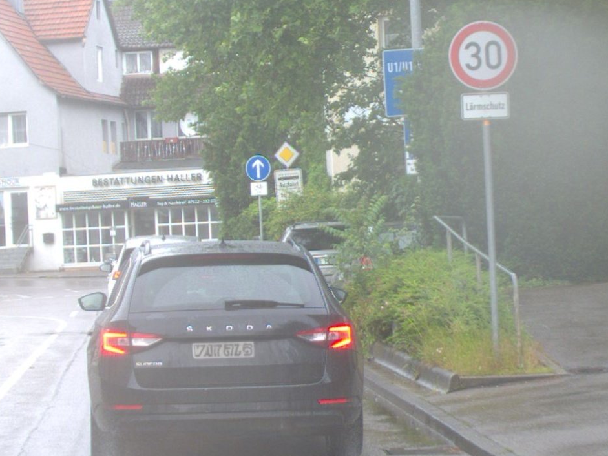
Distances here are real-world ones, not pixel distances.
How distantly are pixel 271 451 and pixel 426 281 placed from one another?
32.2ft

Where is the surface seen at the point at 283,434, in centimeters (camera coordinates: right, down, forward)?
(-12, 123, 1321)

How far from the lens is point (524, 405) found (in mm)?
17672

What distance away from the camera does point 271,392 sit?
13187 mm

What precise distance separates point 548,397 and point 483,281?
134 inches

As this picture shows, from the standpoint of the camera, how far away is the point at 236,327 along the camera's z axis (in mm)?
13134

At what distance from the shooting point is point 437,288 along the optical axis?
74.5 feet

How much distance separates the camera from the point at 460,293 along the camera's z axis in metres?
19.3

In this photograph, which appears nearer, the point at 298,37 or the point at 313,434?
the point at 313,434

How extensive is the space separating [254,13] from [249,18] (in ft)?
6.68

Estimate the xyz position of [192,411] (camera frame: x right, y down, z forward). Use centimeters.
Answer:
(-67, 109, 1316)

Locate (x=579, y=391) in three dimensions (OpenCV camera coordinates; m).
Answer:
(2.34, 1.37, 18.67)

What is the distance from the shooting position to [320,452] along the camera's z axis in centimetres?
1383

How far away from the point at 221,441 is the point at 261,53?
2179cm

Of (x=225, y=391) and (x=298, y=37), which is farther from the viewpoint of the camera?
(x=298, y=37)

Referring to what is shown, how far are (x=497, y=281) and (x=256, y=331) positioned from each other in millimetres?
9189

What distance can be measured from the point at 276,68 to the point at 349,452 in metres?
22.3

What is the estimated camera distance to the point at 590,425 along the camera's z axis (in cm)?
1543

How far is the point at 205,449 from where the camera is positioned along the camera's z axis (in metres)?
13.3

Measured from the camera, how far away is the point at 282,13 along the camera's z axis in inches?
1272
